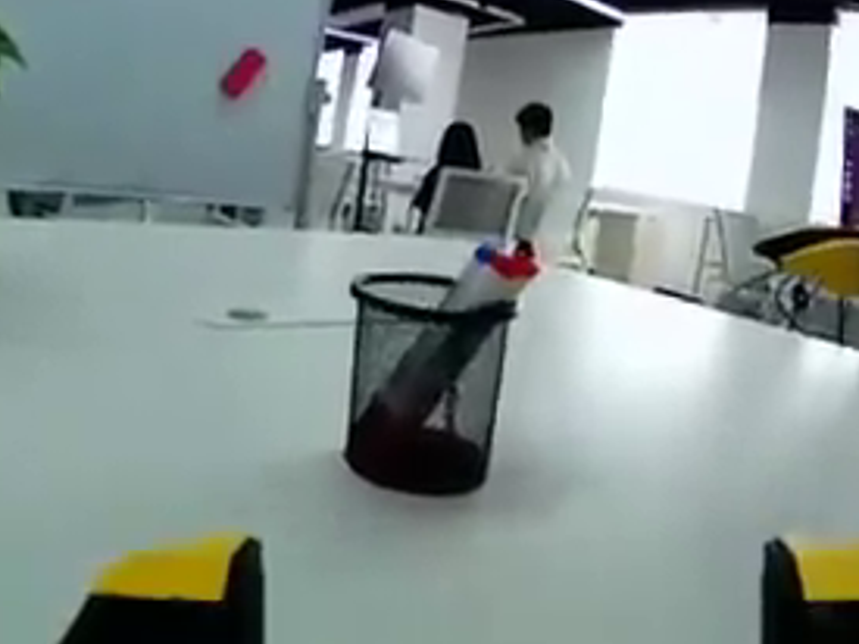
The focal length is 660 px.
If the gripper fingers can only open to 20cm, is the pen holder @ [429, 361] too wide to fit between them?
Nope
Is the whiteboard @ [129, 14] located up or down from the pen holder @ [429, 361], as seen in the picture?
Up
In the photo, is the whiteboard @ [129, 14] further right or further left than the pen holder @ [429, 361]?
Left
To reach the whiteboard @ [129, 14], which is stationary, would the pen holder @ [429, 361] move closer to the camera or farther from the camera?
Farther
